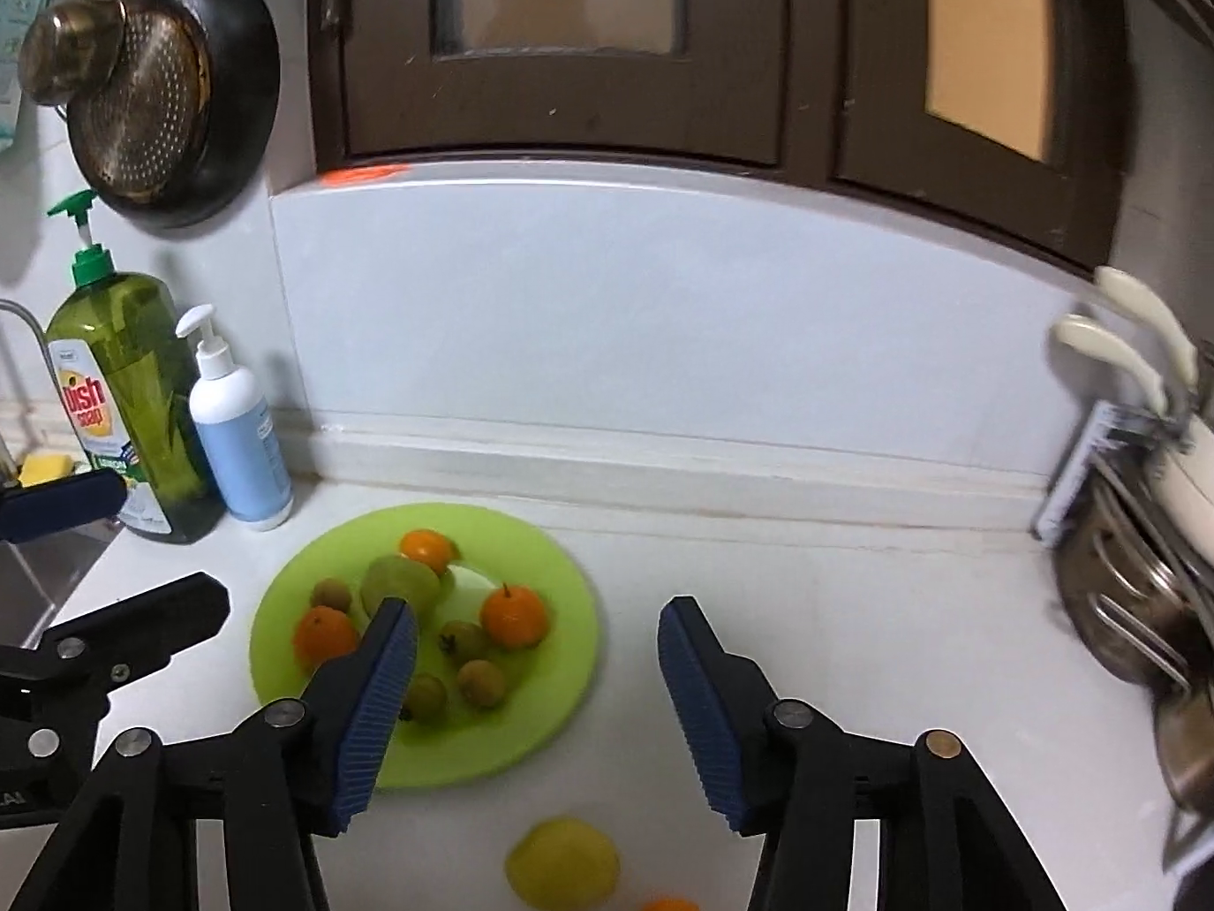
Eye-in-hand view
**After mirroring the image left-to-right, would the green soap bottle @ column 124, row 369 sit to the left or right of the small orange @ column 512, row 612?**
Right

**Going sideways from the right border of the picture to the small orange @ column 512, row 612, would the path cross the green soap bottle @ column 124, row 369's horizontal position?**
No

